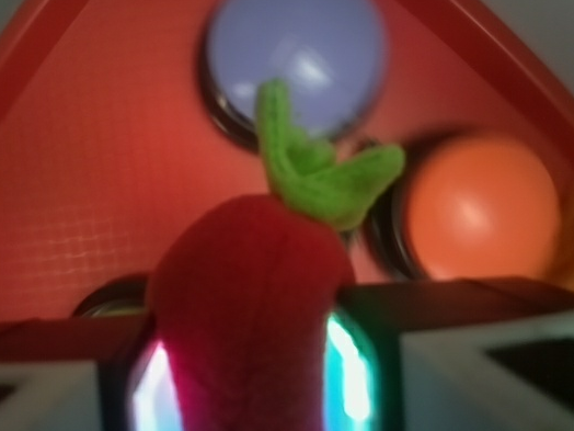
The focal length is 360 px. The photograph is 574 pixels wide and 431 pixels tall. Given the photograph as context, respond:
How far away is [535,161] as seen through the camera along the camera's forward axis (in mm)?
152

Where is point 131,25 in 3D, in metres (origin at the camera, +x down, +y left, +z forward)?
(-0.087, 0.070, 0.154)

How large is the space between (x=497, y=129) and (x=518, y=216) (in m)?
0.049

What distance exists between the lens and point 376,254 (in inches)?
6.92

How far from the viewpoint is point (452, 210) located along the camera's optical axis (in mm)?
149

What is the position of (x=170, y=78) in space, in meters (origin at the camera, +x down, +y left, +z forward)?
(-0.063, 0.053, 0.159)

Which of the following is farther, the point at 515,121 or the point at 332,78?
the point at 515,121

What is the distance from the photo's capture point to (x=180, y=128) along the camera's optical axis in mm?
163

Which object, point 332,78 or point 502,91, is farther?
point 502,91

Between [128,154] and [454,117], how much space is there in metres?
0.154

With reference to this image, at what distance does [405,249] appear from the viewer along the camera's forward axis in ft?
0.509

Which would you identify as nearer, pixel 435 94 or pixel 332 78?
pixel 332 78

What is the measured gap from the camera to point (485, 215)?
0.492 feet

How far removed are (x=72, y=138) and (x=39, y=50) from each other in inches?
1.72

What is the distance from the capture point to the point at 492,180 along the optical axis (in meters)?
0.148

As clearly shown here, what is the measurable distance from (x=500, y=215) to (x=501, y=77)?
0.071 m

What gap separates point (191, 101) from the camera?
0.162 metres

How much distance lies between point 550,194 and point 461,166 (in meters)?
0.044

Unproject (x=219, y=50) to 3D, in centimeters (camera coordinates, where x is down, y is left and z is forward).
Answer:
(-6.2, 2.5, 13.2)

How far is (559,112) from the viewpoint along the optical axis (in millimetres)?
175

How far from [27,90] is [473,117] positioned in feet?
0.693
